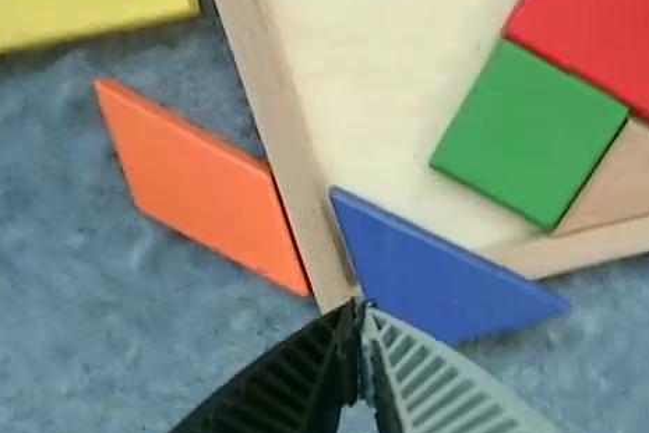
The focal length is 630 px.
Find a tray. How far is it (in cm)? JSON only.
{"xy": [270, 88], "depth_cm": 15.2}
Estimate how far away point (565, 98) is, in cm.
14.9
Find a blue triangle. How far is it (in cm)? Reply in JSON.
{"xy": [440, 280], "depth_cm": 16.2}
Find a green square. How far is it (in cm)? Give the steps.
Location: (532, 134)
Opposite edges: (493, 199), (567, 72)
Size in the image = √((567 - 493)² + (199 - 72)²) = 147 px
Physical size ≈ 3.4 cm
Distance = focal length × physical size / size in the image = 630 × 3.4 / 147 = 14.6 cm
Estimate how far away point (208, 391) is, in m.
0.183
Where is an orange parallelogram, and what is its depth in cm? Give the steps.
Location: (203, 187)
Opposite edges: (178, 232), (227, 143)
Size in the image = √((227 - 178)² + (232 - 143)²) = 102 px
Physical size ≈ 2.6 cm
Distance = focal length × physical size / size in the image = 630 × 2.6 / 102 = 16.1 cm
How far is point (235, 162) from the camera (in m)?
0.157
